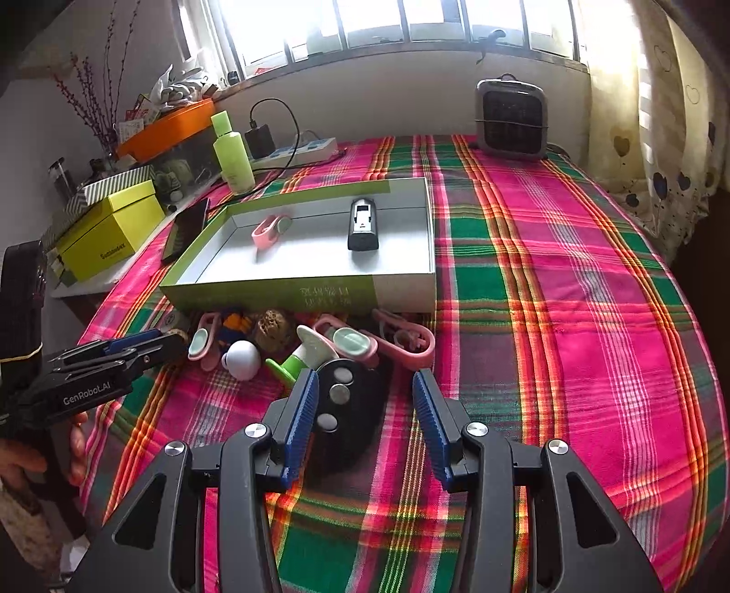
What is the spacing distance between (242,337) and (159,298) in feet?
0.574

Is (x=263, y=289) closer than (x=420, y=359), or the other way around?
(x=420, y=359)

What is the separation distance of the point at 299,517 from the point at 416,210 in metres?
0.279

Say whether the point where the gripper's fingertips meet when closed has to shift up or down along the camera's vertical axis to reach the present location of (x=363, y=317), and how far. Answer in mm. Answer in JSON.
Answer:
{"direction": "up", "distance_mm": 29}

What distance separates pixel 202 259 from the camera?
27.4 centimetres

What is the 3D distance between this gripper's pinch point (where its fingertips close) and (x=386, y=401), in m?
0.032

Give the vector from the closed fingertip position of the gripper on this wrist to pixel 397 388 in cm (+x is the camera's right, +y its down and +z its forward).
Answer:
(1.9, 1.1, 2.7)

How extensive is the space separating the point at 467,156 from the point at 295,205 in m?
0.286

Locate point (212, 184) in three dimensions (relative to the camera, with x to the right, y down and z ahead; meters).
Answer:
(-0.357, -0.291, 0.556)

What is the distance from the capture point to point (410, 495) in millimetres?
114

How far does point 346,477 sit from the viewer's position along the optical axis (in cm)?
12.5

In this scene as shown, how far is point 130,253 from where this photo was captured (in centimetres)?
39.8

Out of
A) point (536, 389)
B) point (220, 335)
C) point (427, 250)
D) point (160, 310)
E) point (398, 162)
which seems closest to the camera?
point (536, 389)

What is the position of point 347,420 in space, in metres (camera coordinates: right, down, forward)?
(-0.008, 0.059, 0.137)

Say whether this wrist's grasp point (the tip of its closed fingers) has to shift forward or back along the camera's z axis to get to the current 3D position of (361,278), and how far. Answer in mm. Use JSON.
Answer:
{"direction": "forward", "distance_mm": 43}

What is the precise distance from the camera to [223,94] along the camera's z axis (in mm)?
518

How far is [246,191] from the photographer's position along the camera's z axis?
17.01 inches

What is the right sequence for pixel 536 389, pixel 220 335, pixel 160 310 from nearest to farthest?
pixel 536 389 < pixel 220 335 < pixel 160 310

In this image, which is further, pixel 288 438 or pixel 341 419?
pixel 341 419

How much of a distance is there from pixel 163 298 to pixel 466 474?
0.336 metres

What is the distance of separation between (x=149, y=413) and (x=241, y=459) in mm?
180

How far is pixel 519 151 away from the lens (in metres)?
0.339

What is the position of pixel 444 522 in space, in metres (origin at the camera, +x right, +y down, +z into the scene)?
(0.039, 0.103, 0.100)

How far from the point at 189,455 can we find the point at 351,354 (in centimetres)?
10.2

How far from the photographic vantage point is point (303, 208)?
0.982 ft

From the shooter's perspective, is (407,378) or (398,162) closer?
(407,378)

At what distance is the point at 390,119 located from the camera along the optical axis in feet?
1.782
